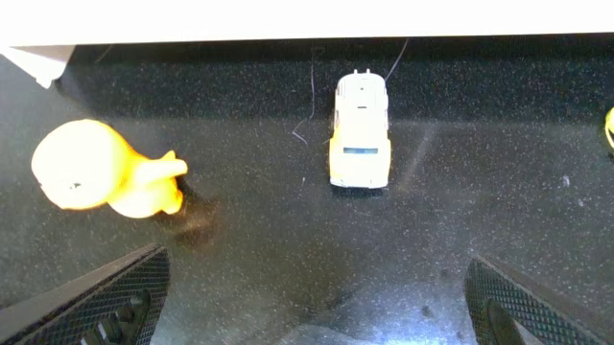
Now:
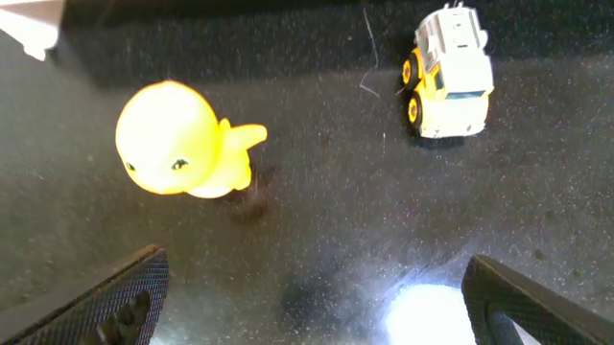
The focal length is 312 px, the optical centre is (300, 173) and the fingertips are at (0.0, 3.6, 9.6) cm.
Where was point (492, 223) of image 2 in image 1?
[387, 274]
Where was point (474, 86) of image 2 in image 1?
[367, 144]
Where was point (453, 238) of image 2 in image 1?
[346, 283]
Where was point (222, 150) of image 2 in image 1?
[134, 178]
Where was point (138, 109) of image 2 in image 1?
[55, 138]
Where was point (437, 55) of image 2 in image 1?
[340, 113]
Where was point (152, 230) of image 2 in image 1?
[91, 240]
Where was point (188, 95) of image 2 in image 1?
[99, 130]
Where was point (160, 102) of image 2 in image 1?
[75, 134]
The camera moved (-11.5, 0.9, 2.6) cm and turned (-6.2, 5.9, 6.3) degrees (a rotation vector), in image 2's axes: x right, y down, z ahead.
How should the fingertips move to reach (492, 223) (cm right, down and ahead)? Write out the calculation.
In image 1: (387, 274)
Lens distortion: small
Corrected for the turn = (387, 274) rotated by (6.2, -5.9, -6.3) degrees = (360, 228)
Disparity in x = 360 − 492 = -132 px
Pixels from centre = 360 − 300 = 60 px
Depth = (focal length × move right − pixels from centre × move ahead) ÷ disparity = (312 × (-11.5) − 60 × 2.6) ÷ (-132) = (-3588 − 156) ÷ (-132) = -3744 ÷ (-132) = 28.4 cm
Right of the camera ≈ 17.7 cm
Down from the camera ≈ 4.7 cm
From the fingertips = (right, down, depth) − fingertips = (17.7, 4.7, 28.4) − (0.0, 3.6, 9.6) = (17.7, 1.1, 18.8) cm
Between the fingers? no
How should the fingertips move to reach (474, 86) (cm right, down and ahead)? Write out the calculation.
In image 1: (367, 144)
Lens distortion: small
Corrected for the turn = (367, 144) rotated by (6.2, -5.9, -6.3) degrees = (329, 105)
Disparity in x = 329 − 474 = -145 px
Pixels from centre = 329 − 300 = 29 px
Depth = (focal length × move right − pixels from centre × move ahead) ÷ disparity = (312 × (-11.5) − 29 × 2.6) ÷ (-145) = (-3588 − 75.4) ÷ (-145) = -3663.4 ÷ (-145) = 25.3 cm
Right of the camera ≈ 14.3 cm
Down from the camera ≈ -7.1 cm
From the fingertips = (right, down, depth) − fingertips = (14.3, -7.1, 25.3) − (0.0, 3.6, 9.6) = (14.3, -10.7, 15.7) cm
Between the fingers? no
